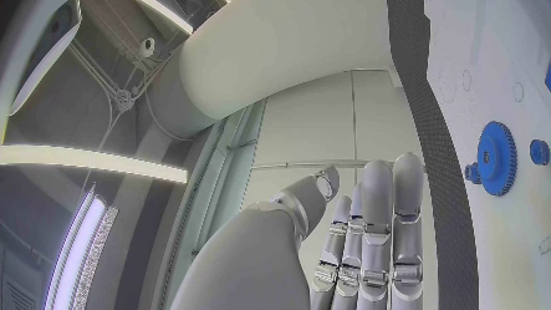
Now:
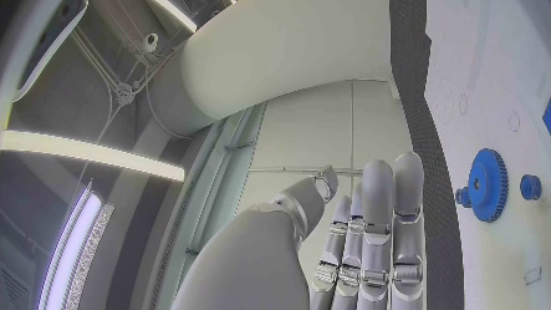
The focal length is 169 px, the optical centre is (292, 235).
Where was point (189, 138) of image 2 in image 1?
[191, 140]
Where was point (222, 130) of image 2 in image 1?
[223, 130]
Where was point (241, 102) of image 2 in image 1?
[241, 101]
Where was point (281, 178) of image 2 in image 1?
[285, 174]
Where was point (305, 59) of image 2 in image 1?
[303, 52]
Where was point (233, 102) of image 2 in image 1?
[233, 101]
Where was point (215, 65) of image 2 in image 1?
[214, 65]
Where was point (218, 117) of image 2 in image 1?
[218, 117]
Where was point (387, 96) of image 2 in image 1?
[388, 84]
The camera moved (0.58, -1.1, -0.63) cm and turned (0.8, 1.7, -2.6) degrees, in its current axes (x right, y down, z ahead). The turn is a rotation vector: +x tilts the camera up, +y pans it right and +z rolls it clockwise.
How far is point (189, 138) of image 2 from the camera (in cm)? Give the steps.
Same point in image 1: (191, 140)
Lens distortion: too large to triangulate
Depth by eye ≈ 165.5 cm
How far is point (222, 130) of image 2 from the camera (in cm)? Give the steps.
Same point in image 1: (223, 130)
Lens distortion: too large to triangulate
Depth by eye ≈ 181.3 cm
